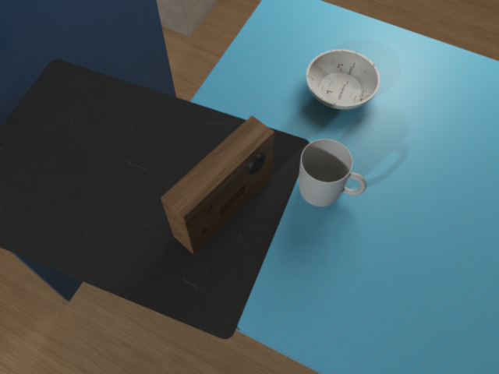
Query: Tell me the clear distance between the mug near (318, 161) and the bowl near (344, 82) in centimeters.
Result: 11.1 centimeters.
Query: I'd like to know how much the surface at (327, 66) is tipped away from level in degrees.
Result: 44 deg.
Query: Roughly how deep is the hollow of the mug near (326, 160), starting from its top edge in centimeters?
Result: 8.6 centimeters.
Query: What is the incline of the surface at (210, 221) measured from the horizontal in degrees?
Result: 90 deg.
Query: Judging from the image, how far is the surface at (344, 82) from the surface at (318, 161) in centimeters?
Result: 19.9 centimeters.
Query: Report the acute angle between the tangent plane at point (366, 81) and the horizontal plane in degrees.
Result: 41 deg.
